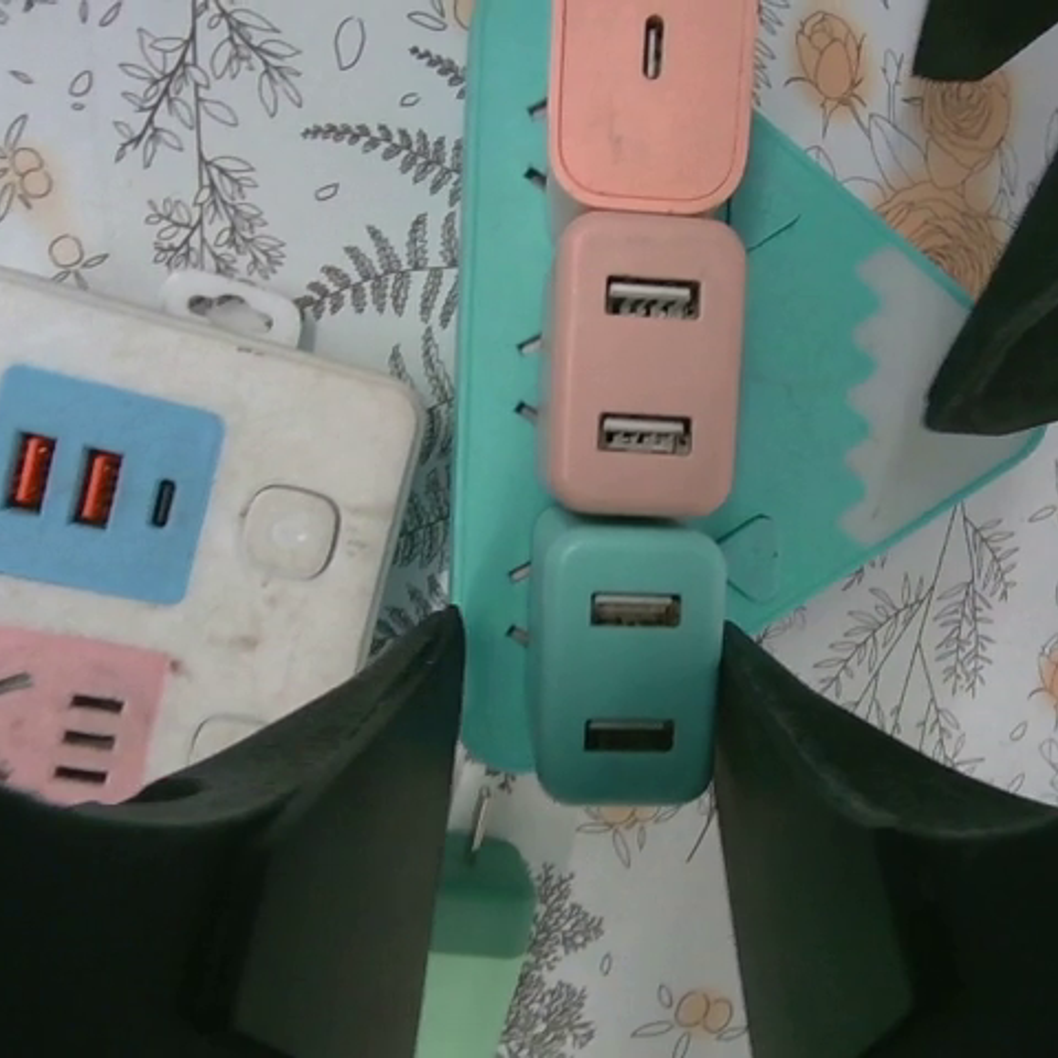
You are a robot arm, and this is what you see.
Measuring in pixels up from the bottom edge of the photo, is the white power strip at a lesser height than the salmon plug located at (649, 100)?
yes
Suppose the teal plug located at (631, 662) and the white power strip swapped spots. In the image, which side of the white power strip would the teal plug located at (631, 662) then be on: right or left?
left
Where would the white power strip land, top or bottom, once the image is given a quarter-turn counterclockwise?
bottom
